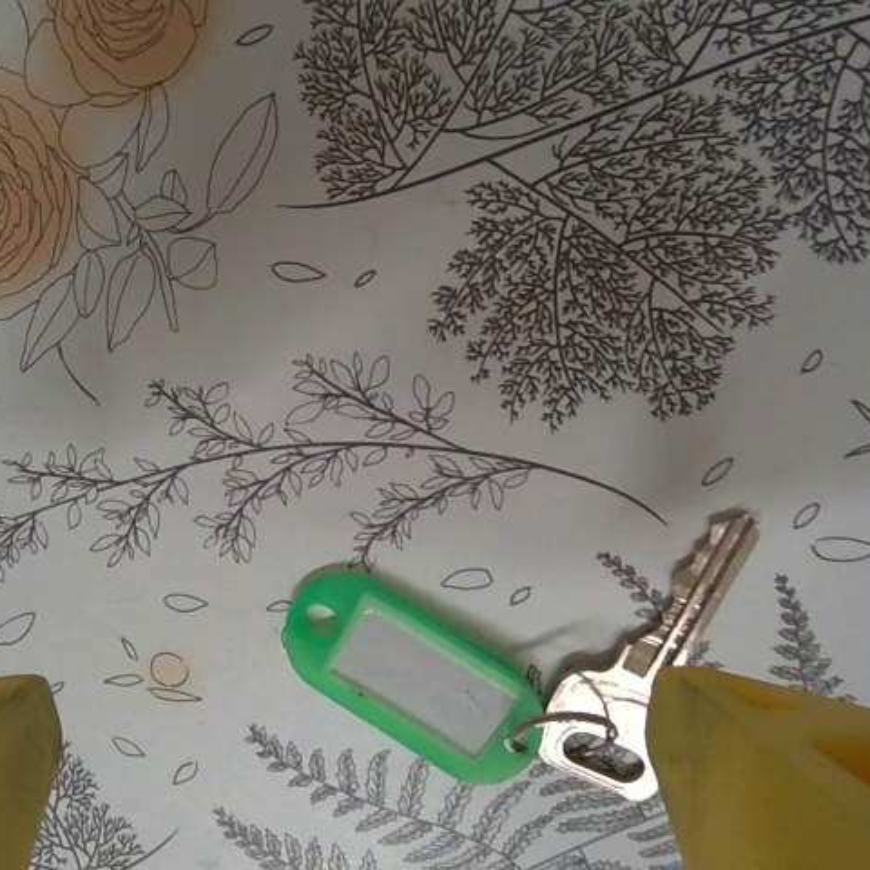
Tell me how far into the scene the green tag @ 405,671 sits, measured from the camera. I need it in cm. Number only.
12.6
What does the green tag @ 405,671 measure lengthwise in cm? Number only.
5.0
Let me know the depth of the silver key @ 615,696. I need it in cm. Number only.
12.1
